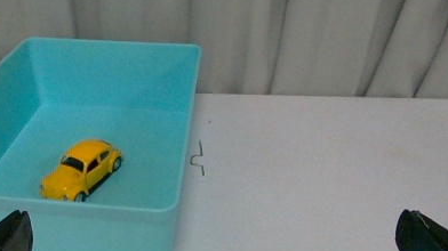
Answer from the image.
left or right for the toy at x=82, y=169
Answer:
With the gripper as reference, the toy at x=82, y=169 sits to the left.
What's the distance from my viewpoint to the toy at x=82, y=169?
Answer:
From where the picture was taken, the toy at x=82, y=169 is about 44.9cm away.
